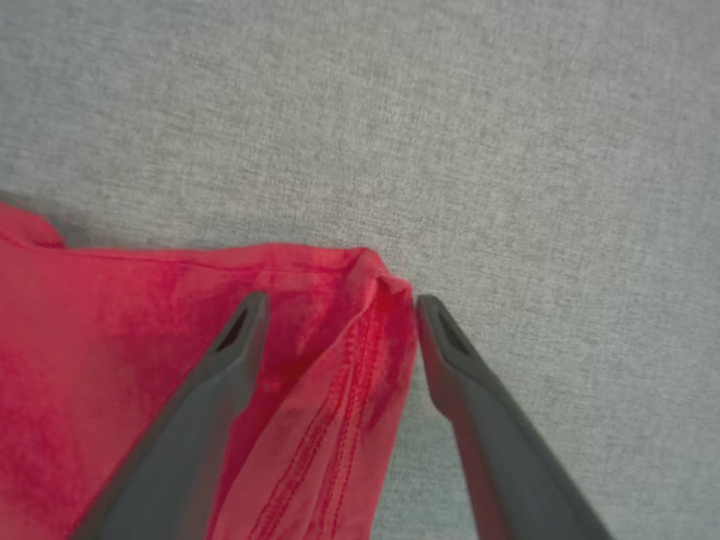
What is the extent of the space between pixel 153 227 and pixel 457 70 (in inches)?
4.36

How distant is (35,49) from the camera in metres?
0.095

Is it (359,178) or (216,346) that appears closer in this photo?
(216,346)

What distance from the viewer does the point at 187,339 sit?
0.104 metres

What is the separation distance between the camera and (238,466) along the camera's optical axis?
106mm

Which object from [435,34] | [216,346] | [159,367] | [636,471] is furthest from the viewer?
[636,471]

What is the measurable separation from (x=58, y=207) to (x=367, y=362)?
102mm

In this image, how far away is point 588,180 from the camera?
0.139 meters

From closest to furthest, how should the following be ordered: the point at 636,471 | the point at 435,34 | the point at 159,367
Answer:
1. the point at 159,367
2. the point at 435,34
3. the point at 636,471

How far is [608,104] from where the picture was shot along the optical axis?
141mm

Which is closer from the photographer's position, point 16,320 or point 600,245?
point 16,320

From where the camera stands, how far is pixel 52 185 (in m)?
0.097

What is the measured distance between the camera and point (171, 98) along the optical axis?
0.104m

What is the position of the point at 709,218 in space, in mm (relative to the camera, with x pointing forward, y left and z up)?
(154, -140, 21)

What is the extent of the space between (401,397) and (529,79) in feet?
0.388

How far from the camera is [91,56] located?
0.324 feet

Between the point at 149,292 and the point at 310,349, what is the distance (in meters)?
0.050

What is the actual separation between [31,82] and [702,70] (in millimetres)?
243

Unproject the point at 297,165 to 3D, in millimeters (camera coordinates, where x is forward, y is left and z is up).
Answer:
(113, 20, 33)

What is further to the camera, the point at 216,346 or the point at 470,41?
the point at 470,41

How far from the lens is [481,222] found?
0.422 ft

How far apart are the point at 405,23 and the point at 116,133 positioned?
9.8 cm

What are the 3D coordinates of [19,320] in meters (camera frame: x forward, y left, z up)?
(0.094, 0.096, -0.014)
